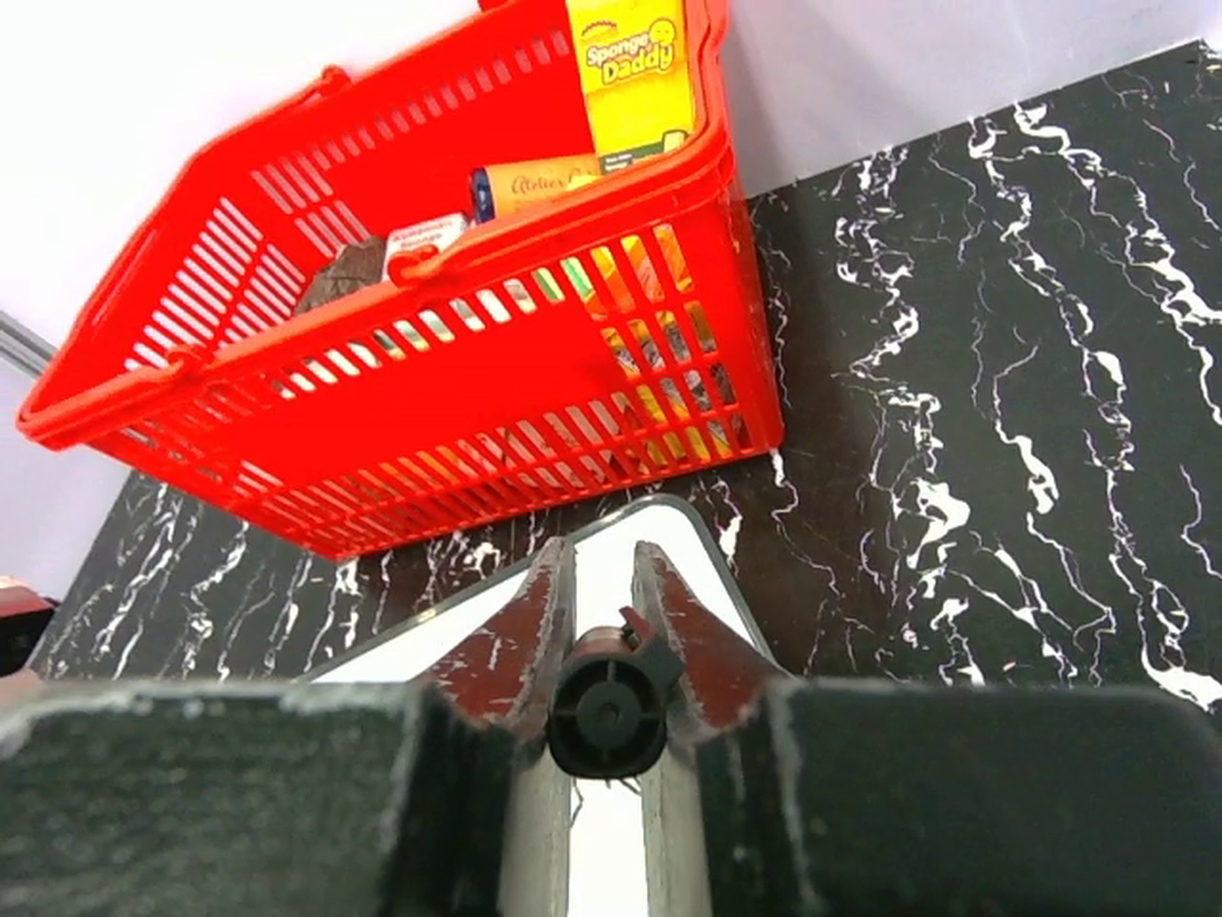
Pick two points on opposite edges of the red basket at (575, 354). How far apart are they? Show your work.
Real span ≈ 36.0 cm
Opposite edges: (336, 69), (451, 529)
Span in pixels = √((451 − 336)² + (529 − 69)²) = 474 px
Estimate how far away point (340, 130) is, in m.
0.592
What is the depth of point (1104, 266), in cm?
46.6
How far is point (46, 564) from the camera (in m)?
0.787
